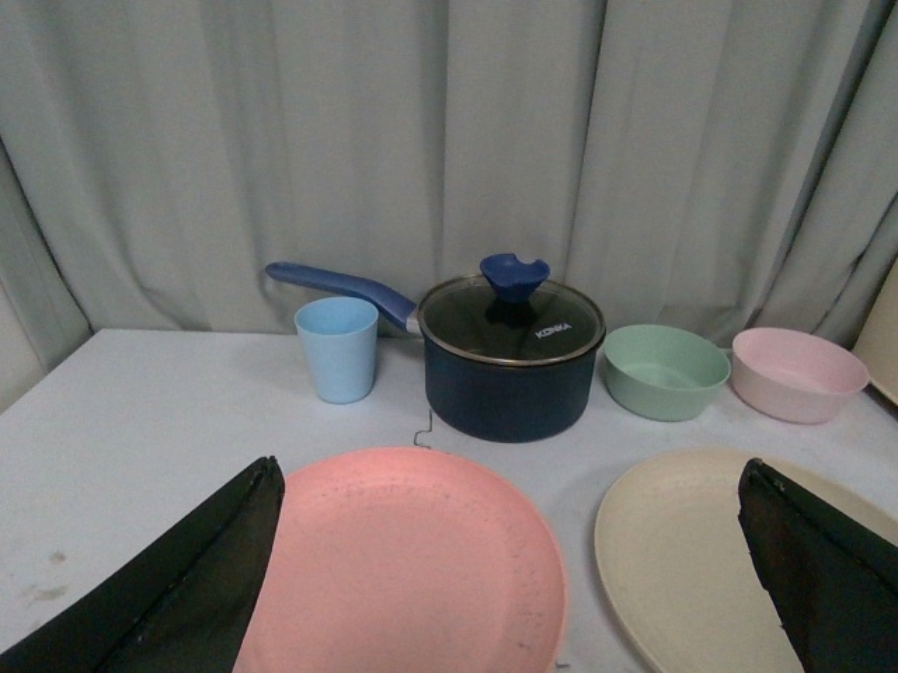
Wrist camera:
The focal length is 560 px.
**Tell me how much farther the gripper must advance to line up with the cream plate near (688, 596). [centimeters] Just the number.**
15.4

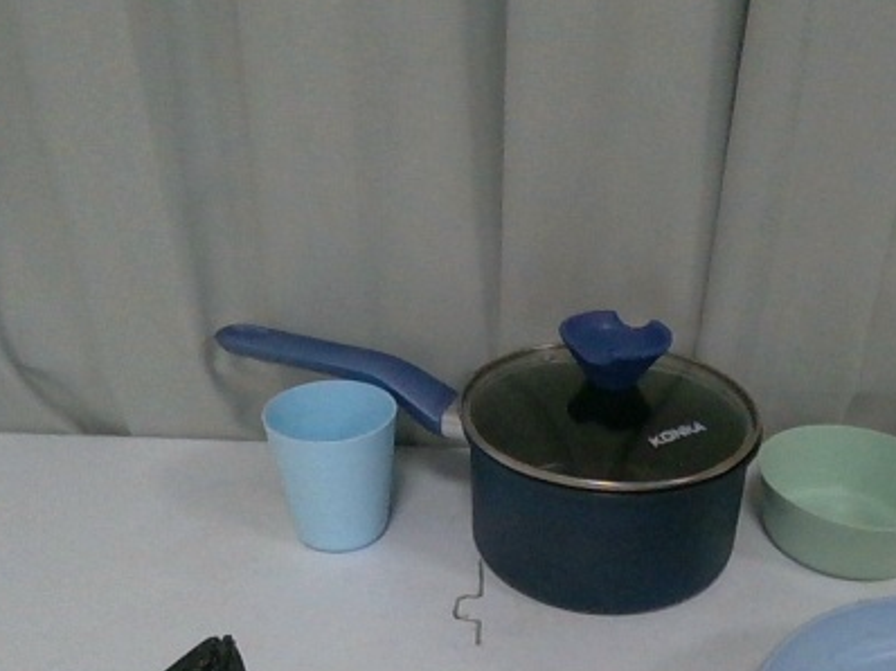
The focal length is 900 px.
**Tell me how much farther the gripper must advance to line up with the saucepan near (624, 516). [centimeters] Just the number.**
30.4

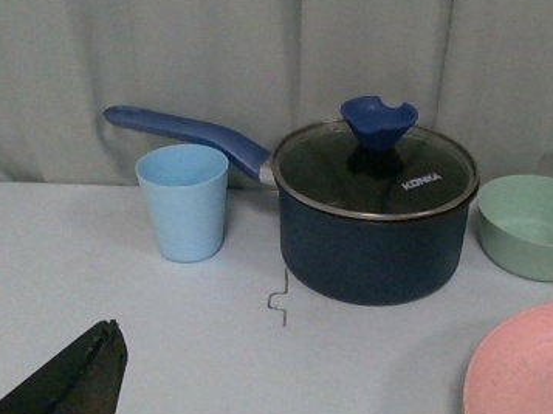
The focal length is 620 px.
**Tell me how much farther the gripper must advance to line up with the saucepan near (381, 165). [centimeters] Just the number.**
37.3

